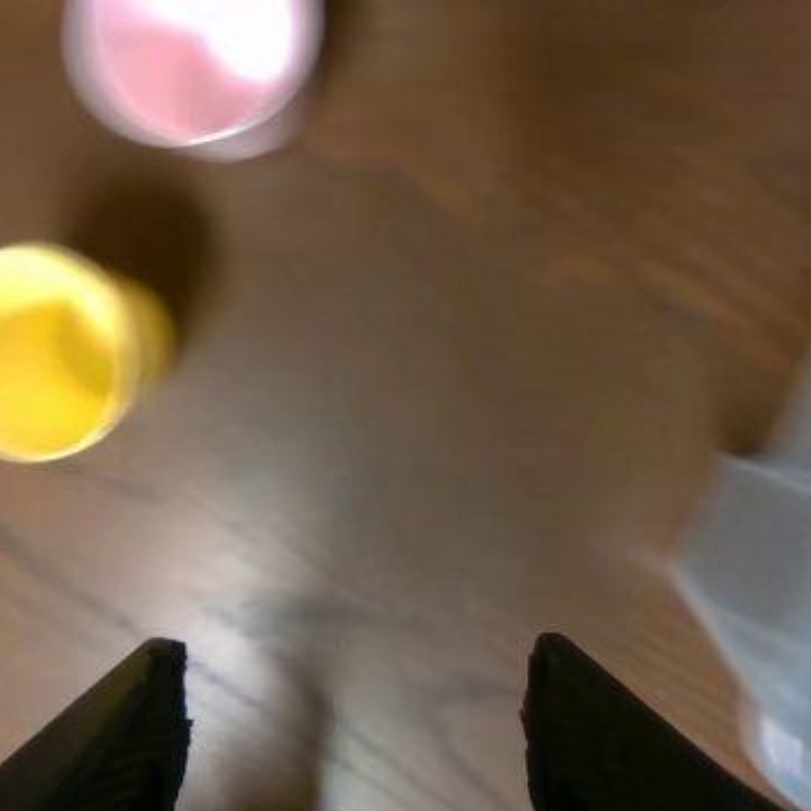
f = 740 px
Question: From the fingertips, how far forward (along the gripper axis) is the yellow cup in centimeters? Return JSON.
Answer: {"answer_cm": 24.4}

